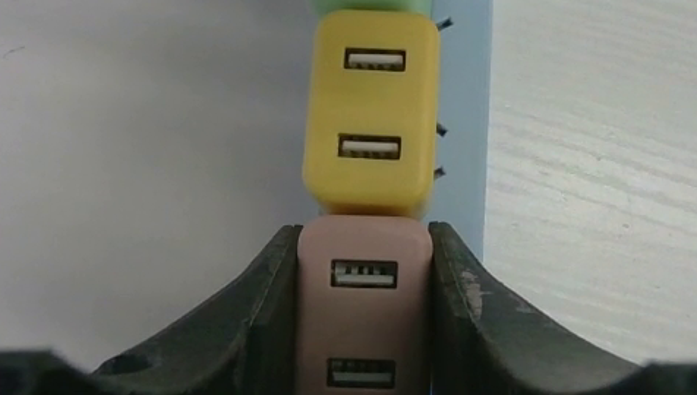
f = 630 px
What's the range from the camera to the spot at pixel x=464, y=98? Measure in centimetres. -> 19.1
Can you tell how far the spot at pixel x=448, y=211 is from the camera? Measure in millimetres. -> 187
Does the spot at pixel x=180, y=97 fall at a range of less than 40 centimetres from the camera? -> yes
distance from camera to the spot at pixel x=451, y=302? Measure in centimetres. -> 9.8
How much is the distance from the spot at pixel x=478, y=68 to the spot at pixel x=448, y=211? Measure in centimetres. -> 4.6
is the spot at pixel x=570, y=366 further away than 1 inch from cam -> yes
